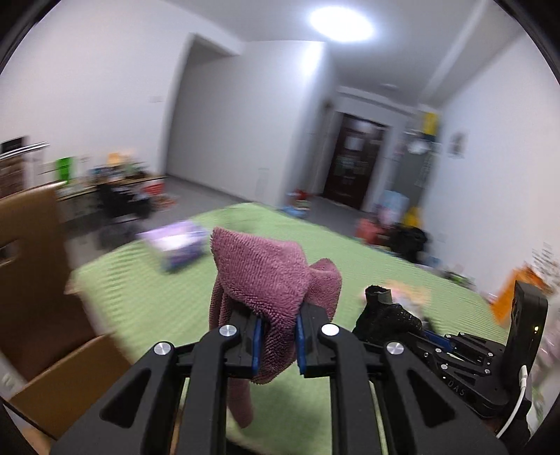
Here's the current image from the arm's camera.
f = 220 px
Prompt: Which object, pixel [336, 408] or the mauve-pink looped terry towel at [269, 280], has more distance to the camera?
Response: mauve-pink looped terry towel at [269, 280]

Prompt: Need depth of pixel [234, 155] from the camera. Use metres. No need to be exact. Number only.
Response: 3.1

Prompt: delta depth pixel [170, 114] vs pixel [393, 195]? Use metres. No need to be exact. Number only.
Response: 0.7

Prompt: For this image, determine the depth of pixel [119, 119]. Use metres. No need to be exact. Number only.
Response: 1.6

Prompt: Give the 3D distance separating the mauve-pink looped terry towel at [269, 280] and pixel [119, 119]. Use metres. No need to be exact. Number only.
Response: 2.6

